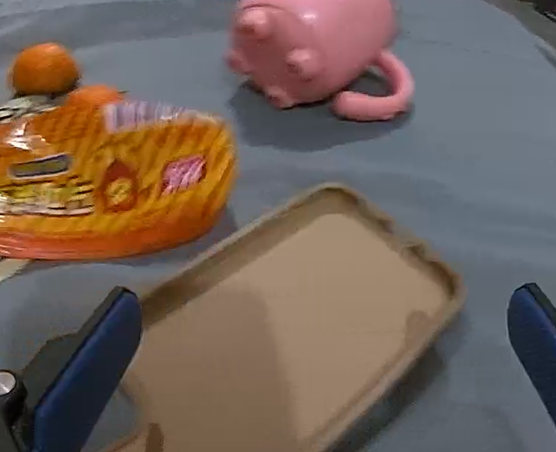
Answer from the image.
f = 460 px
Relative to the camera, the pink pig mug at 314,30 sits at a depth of 202 millimetres.
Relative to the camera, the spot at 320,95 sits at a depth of 226 millimetres.
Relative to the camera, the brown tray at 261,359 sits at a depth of 147 millimetres.
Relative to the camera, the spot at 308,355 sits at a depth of 148 millimetres.
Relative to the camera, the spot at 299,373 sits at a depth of 144 millimetres.
